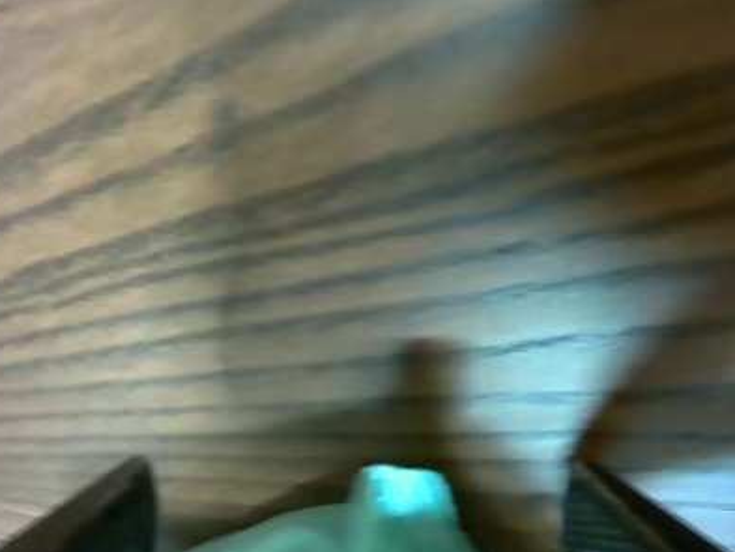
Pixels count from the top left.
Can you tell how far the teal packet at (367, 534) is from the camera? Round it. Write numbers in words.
Eleven centimetres

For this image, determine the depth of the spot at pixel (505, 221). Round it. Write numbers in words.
Eight centimetres

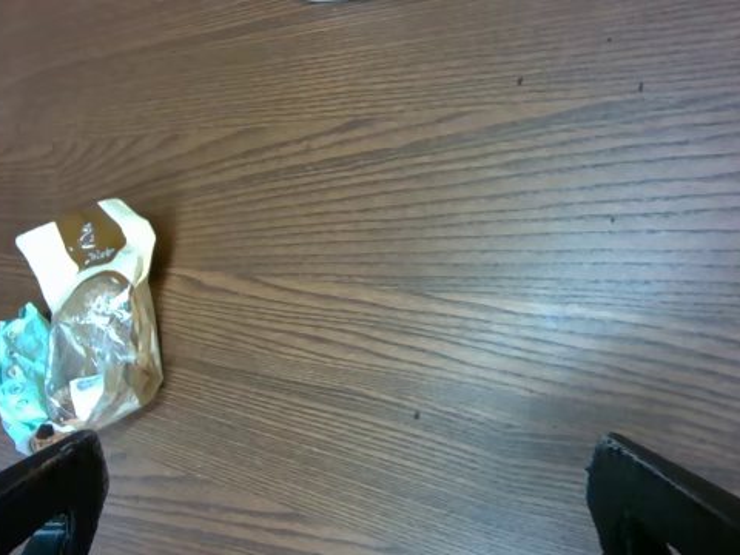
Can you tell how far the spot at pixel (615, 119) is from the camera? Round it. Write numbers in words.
Twenty-nine centimetres

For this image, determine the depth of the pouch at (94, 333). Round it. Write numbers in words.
Thirty-eight centimetres

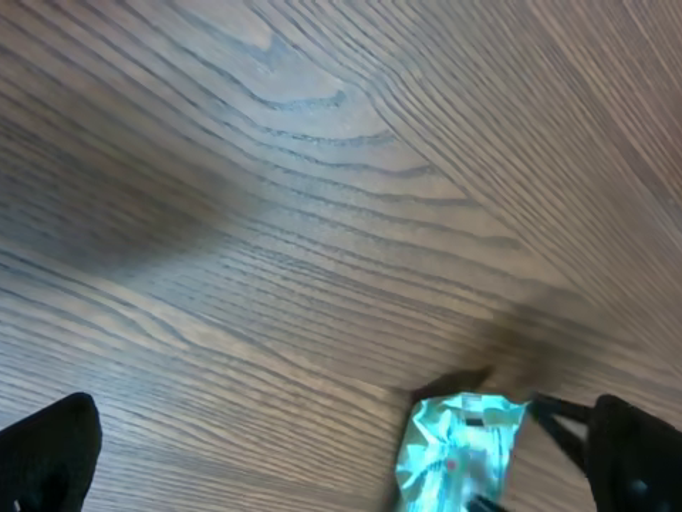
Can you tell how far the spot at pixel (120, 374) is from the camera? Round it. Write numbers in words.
Twenty-one centimetres

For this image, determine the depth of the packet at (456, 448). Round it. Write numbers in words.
Twenty-seven centimetres

